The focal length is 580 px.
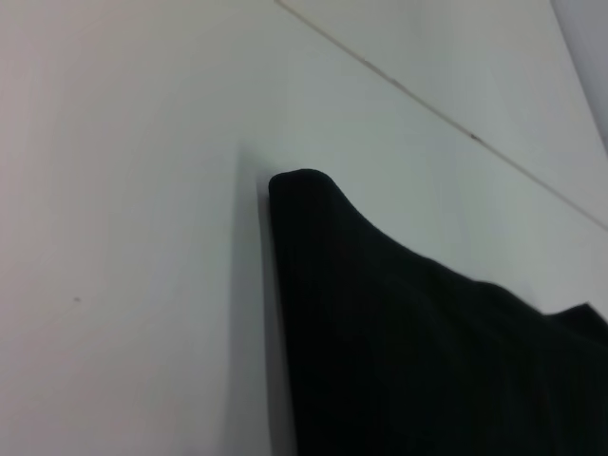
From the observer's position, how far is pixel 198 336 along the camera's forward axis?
0.189 m

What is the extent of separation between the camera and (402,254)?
11.42 inches

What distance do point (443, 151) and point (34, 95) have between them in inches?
10.87

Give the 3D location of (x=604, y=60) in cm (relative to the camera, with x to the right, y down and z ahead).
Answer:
(42.7, -23.8, 81.3)

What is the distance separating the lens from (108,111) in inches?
7.73

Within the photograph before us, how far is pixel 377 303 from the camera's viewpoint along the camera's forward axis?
0.242 metres

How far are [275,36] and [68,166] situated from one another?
0.149 metres

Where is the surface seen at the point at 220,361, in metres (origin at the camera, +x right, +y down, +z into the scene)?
(-0.025, 0.043, 0.192)

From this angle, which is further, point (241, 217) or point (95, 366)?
point (241, 217)

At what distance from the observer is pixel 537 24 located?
74.3 cm

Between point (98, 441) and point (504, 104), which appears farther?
point (504, 104)

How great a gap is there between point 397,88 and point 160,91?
197mm

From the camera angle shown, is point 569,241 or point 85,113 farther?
point 569,241

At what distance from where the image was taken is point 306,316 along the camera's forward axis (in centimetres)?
22.4

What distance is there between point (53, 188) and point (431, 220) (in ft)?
0.743

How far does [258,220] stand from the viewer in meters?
0.231

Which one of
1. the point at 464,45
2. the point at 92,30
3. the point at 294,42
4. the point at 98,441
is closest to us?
the point at 98,441

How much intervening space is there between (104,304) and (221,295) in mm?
44

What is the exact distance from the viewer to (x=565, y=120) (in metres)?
0.674

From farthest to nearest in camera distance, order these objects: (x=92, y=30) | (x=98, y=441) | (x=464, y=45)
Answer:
1. (x=464, y=45)
2. (x=92, y=30)
3. (x=98, y=441)

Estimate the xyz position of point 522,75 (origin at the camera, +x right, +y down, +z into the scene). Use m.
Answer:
(0.233, -0.161, 0.606)

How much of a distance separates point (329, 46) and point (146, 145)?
16.1cm

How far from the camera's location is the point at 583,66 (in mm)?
833
